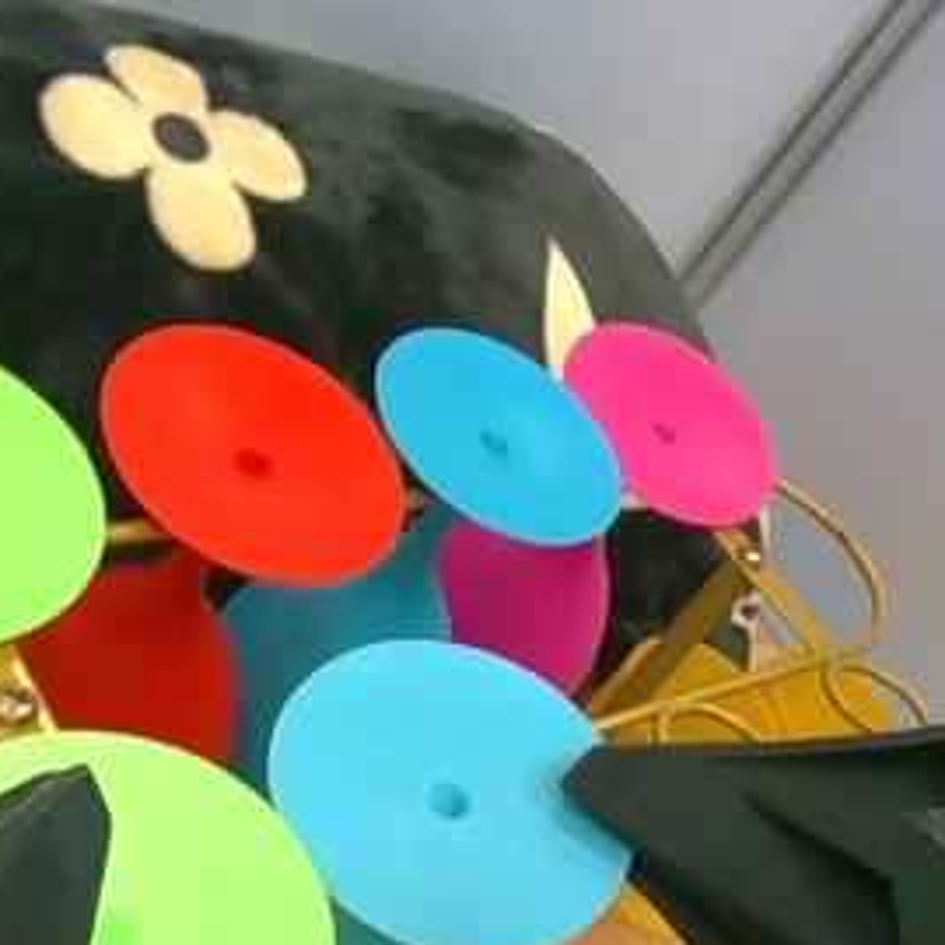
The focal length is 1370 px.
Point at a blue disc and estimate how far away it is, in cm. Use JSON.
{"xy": [491, 432], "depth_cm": 37.0}
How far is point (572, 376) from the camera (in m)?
0.404
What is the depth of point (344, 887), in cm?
24.8
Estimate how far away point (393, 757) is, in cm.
27.5
